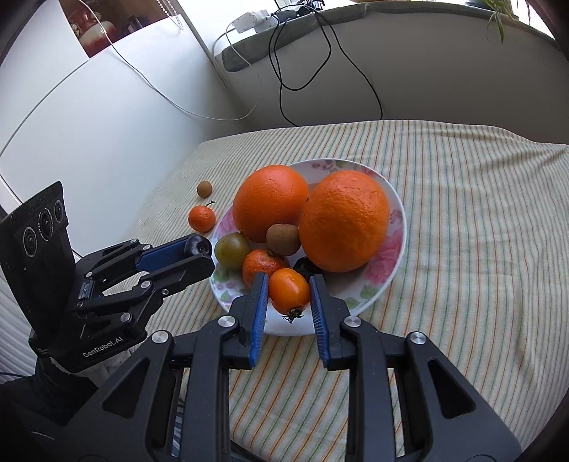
[request] How far from the camera would you say the greenish tomato-like fruit near <232, 250> is?
[1] 8.7 cm [2] 17.9 cm [3] 36.7 cm
[reply] [2]
[request] In three-dimensional space, how far apart are the greenish tomato-like fruit near <232, 250> and the mandarin near <263, 265>?
[1] 3.5 cm [2] 2.0 cm [3] 1.1 cm
[reply] [1]
[request] Work out how far the kiwi near <282, 238> is from the camera's viewpoint.
[1] 35.5 cm [2] 16.4 cm
[reply] [2]
[request] please estimate depth for pixel <288, 125>
[1] 34.0 cm [2] 58.0 cm [3] 99.0 cm
[reply] [2]
[request] What's farther from the viewpoint: the mandarin near <263, 265> or the small orange persimmon near <288, 289>?
[1] the mandarin [2] the small orange persimmon
[reply] [1]
[request] Please determine how far apart the kiwi near <282, 238> and pixel <193, 181> are.
[1] 16.9 cm [2] 30.7 cm
[reply] [2]
[request] What's the distance from my viewpoint to pixel <193, 181>?
[1] 26.7 cm [2] 18.0 cm [3] 12.1 cm [4] 39.5 cm
[reply] [4]
[request] Can you measure the small orange persimmon near <288, 289> to pixel <227, 162>?
[1] 16.4 cm [2] 8.4 cm [3] 31.9 cm [4] 4.3 cm
[reply] [3]
